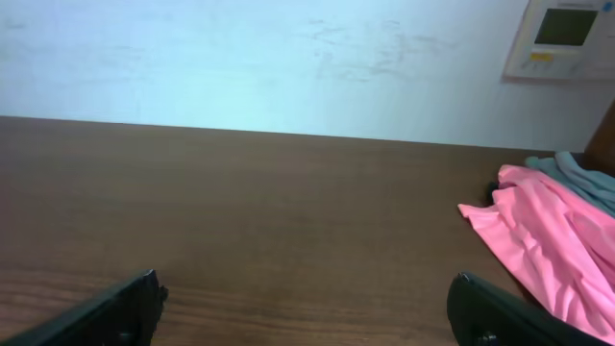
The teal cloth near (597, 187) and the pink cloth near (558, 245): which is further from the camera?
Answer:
teal cloth
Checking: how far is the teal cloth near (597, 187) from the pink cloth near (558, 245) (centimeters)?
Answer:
16
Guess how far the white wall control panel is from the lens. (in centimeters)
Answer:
52
